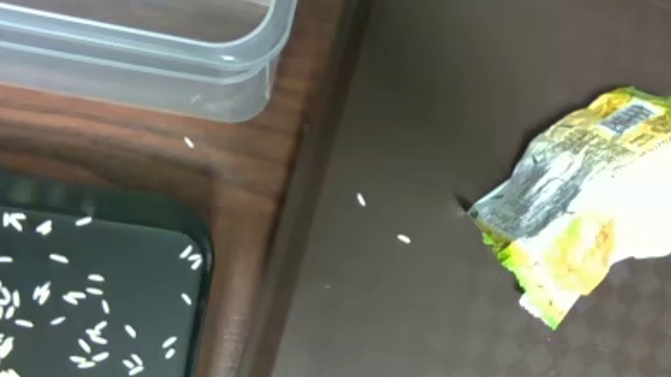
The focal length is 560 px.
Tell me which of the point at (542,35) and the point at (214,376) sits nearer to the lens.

point at (214,376)

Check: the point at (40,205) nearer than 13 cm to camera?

No.

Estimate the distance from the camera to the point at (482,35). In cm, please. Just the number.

30.2

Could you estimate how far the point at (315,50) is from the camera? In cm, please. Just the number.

29.6

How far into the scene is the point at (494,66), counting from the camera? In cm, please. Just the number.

29.9

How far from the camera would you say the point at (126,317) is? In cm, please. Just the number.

26.0

